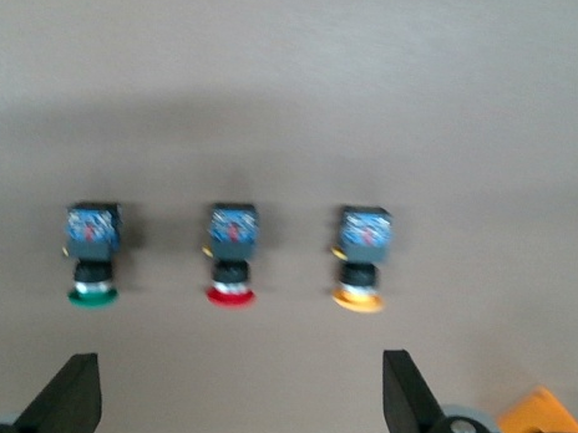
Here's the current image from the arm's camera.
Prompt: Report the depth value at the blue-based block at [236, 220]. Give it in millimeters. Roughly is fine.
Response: 358 millimetres

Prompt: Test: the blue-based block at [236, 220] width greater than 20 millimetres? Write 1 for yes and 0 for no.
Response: 1

